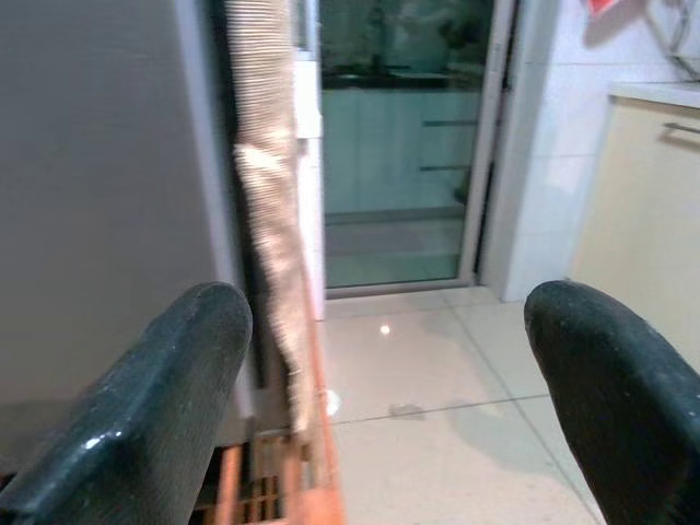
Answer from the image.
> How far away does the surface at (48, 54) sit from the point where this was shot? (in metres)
0.20 metres
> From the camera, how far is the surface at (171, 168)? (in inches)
9 inches
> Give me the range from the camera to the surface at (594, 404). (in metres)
0.07 metres
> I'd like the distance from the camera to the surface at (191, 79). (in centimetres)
21 centimetres
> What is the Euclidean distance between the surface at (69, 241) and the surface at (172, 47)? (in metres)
0.12 metres
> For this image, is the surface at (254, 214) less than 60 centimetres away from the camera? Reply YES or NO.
YES
